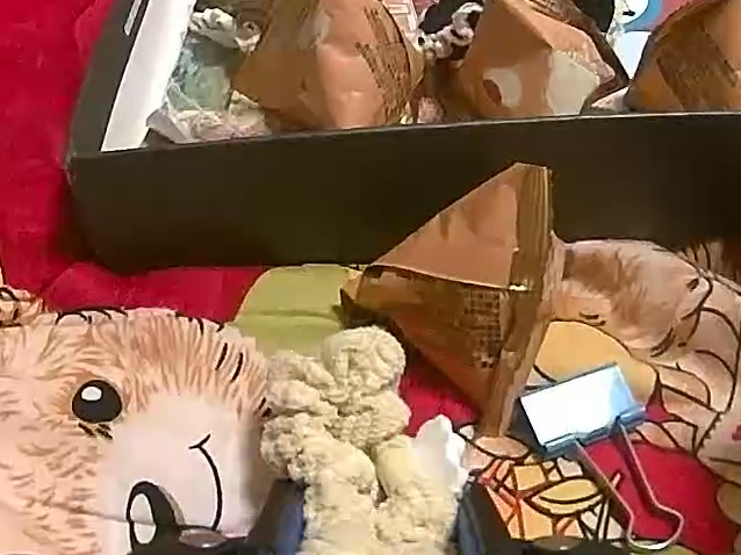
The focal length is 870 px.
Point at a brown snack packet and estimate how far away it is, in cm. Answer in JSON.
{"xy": [332, 62], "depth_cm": 23.2}
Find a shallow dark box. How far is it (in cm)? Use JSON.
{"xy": [668, 177], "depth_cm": 21.6}
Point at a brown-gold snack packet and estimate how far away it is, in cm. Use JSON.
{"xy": [539, 57], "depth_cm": 23.1}
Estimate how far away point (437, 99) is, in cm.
25.8
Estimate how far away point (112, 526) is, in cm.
17.5
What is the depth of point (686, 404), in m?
0.196
